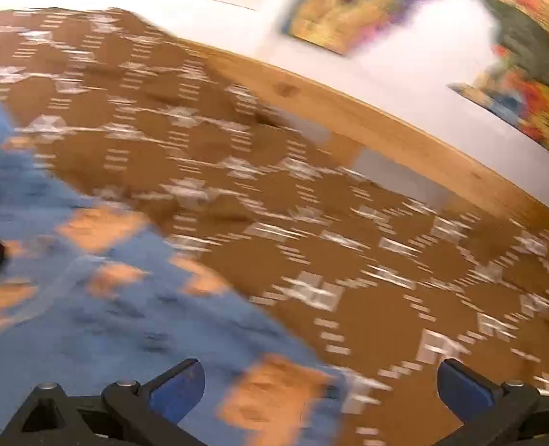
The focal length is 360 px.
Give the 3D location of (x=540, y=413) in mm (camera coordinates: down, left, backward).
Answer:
(42, -60, -57)

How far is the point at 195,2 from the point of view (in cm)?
58.8

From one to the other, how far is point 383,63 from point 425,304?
41.3cm

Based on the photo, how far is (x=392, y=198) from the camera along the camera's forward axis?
44.6cm

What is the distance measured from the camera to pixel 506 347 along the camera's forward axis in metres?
0.226

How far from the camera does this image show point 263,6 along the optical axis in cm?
55.1

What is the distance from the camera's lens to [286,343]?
7.97 inches

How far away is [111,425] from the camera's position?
7.1 centimetres

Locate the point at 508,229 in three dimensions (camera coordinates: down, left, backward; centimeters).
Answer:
(0.0, -26.6, -35.4)

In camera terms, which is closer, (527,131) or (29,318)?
(29,318)

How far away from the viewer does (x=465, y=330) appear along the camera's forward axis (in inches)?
9.36

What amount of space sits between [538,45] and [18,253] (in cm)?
70.0

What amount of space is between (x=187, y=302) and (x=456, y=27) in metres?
0.551

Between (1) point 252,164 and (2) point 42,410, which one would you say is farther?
(1) point 252,164

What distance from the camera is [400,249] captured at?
371mm

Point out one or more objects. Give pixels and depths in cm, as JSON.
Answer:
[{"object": "pants", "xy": [114, 309], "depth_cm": 20.1}]

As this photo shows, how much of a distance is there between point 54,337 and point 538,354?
33.8 cm

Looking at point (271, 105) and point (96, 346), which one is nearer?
point (96, 346)
